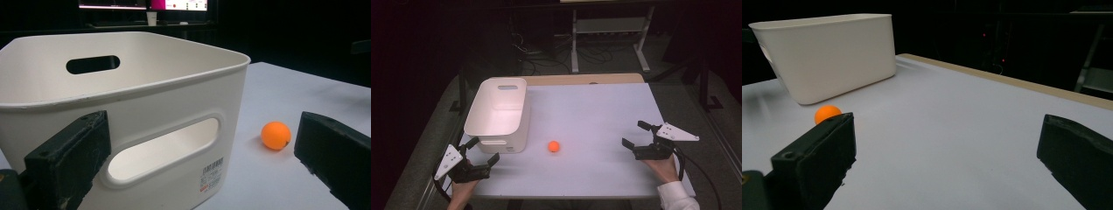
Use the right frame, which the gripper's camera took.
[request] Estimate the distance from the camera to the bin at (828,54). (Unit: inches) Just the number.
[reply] 14.2
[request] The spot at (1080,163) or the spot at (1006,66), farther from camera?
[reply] spot at (1006,66)
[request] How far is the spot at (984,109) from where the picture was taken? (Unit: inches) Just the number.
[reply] 12.5
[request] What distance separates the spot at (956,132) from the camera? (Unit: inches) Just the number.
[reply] 10.7
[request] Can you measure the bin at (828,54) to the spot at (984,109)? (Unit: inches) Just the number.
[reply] 12.0
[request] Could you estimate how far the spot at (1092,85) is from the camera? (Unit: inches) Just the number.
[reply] 50.9
